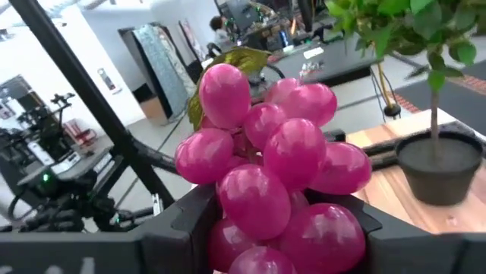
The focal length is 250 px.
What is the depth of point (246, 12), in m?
3.71
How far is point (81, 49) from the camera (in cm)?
414.8
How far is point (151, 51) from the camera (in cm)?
425.6
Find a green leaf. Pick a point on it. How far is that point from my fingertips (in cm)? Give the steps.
Where the fingertips would meet: at (266, 180), depth ≈ 10.9 cm
Green leaf: at (436, 80), depth ≈ 34.9 cm
Ahead = object depth − fingertip depth = 34.9 − 10.9 = 24.0 cm
Right of the fingertips ≈ 26.8 cm
Down from the fingertips ≈ -10.1 cm
Distance = √(ahead² + right² + down²) = √(24.0² + 26.8² + (-10.1)²) = 37.4 cm
